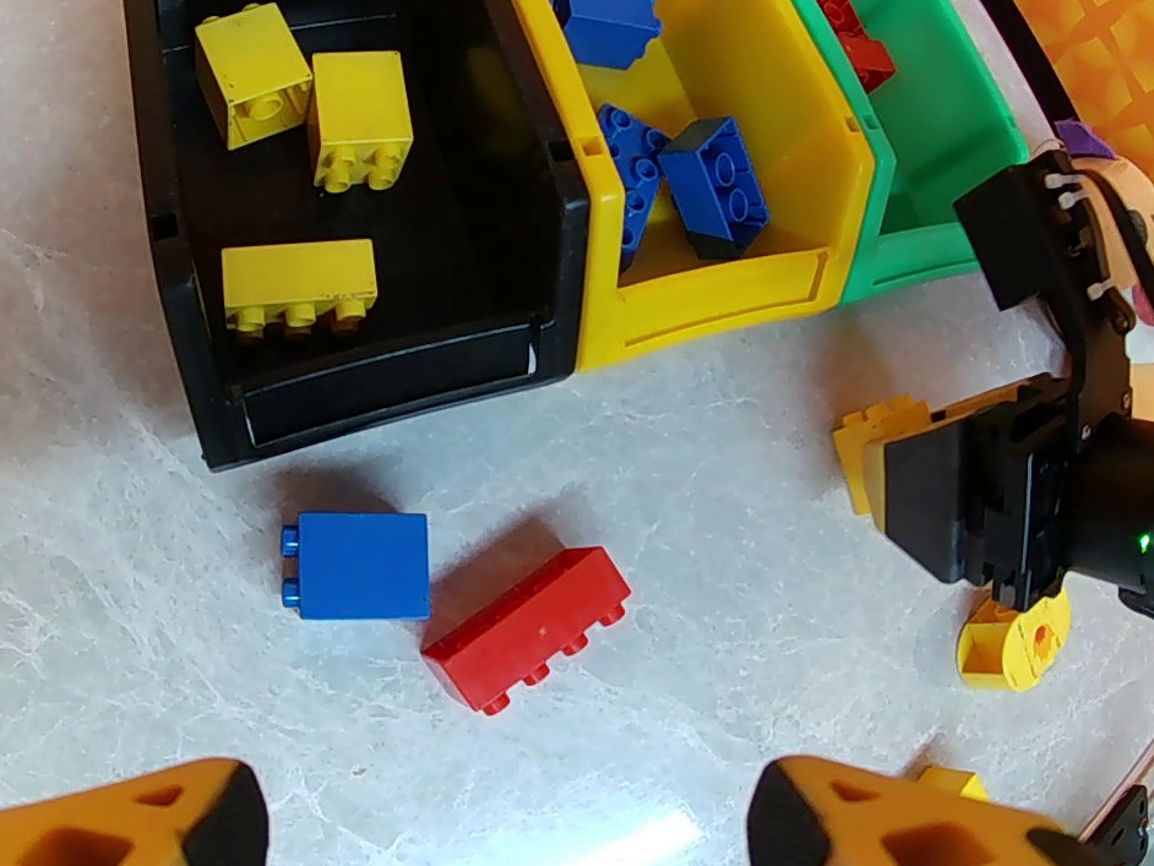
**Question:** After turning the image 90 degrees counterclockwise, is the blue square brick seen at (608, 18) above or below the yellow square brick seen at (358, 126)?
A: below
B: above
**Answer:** B: above

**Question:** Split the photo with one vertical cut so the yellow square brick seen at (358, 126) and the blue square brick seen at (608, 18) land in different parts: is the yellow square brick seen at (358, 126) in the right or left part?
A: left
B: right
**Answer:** A: left

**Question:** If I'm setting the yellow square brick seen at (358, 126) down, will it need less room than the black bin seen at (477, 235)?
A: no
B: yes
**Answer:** B: yes

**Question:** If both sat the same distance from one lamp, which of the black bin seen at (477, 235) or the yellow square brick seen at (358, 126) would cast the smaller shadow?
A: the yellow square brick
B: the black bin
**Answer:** A: the yellow square brick

